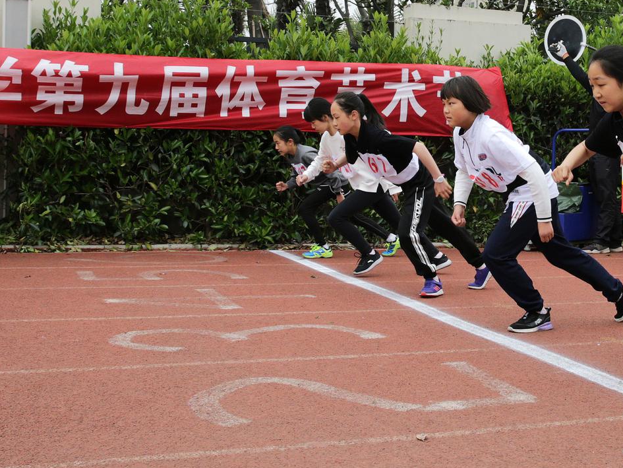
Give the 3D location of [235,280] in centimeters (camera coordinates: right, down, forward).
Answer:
(-68, 42, 941)

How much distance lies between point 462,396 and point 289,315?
2553 mm

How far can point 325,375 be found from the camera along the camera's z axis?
5.64 metres

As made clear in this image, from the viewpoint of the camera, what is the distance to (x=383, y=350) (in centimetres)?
634

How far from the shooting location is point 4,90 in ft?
35.7

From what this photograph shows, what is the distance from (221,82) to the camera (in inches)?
453

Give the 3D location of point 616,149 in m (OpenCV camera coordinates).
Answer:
(1.76, -0.49, 5.82)

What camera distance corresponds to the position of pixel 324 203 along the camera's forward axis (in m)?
11.4

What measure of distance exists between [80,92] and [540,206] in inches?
237

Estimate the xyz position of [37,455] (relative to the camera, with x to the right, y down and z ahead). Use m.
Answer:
(-1.10, 0.89, 4.27)

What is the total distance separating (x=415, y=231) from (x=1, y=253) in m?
4.80

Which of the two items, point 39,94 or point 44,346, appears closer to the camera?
point 44,346

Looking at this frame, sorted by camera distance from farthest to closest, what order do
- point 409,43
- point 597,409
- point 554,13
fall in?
point 554,13 → point 409,43 → point 597,409

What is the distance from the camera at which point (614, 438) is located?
4.39 metres

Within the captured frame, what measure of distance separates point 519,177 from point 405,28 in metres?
6.25

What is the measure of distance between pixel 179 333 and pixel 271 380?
4.87ft

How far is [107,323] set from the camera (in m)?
7.22

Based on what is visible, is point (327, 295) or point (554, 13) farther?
point (554, 13)

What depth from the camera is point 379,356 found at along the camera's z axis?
20.2 feet

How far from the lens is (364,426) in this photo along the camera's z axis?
15.2 feet

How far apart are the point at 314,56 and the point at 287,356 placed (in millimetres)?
6641

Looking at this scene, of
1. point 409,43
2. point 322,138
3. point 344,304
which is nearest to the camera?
point 344,304

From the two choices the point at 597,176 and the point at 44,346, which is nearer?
the point at 44,346
